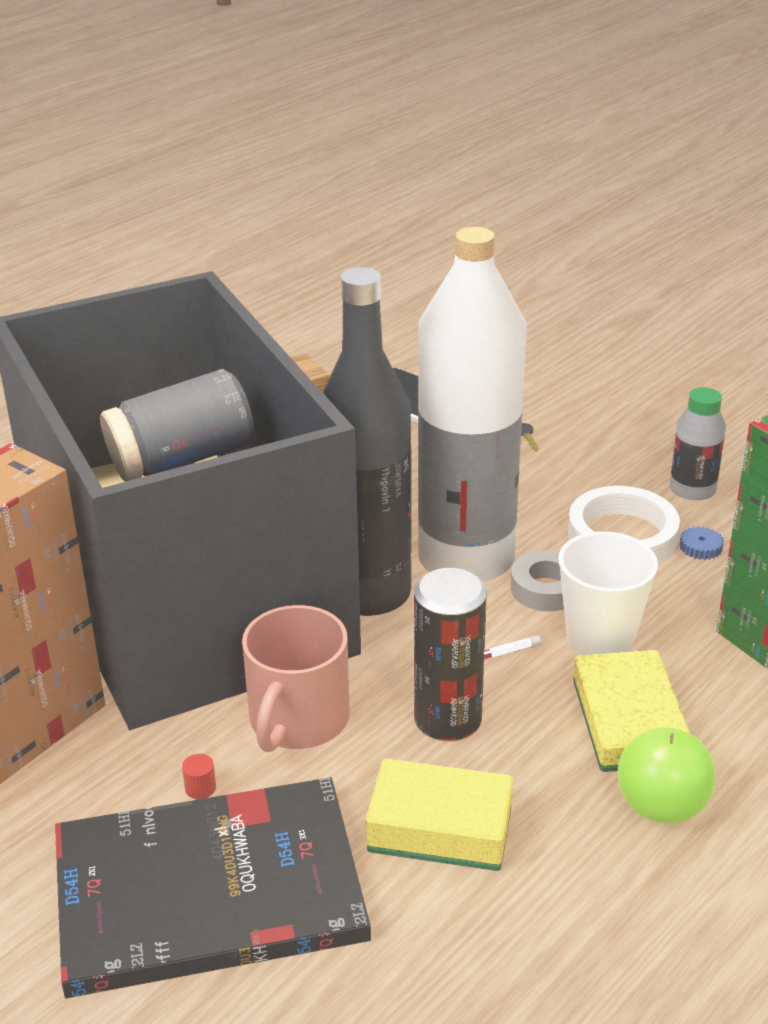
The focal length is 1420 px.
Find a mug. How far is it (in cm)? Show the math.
Position in the image: (298, 694)
Opposite edges: (291, 606), (304, 748)
Span in pixels = sqrt((304 - 291)^2 + (748 - 606)^2) = 143 px
Real span ≈ 10.9 cm
Depth = focal length * real span / span in pixels = 1420 * 10.9 / 143 = 108.2 cm
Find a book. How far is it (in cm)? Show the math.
Position in the image: (205, 886)
Opposite edges: (58, 911), (352, 856)
Span in pixels = sqrt((352 - 58)^2 + (911 - 856)^2) = 299 px
Real span ≈ 20.0 cm
Depth = focal length * real span / span in pixels = 1420 * 20.0 / 299 = 95.0 cm
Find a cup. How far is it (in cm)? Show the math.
Position in the image: (605, 608)
Opposite edges: (605, 532), (614, 652)
Span in pixels = sqrt((614 - 605)^2 + (652 - 532)^2) = 120 px
Real span ≈ 9.9 cm
Depth = focal length * real span / span in pixels = 1420 * 9.9 / 120 = 117.2 cm
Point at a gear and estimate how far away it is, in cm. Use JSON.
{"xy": [701, 543], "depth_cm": 128.0}
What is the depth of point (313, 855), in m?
0.980
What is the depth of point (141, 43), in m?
2.540
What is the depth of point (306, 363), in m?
1.470
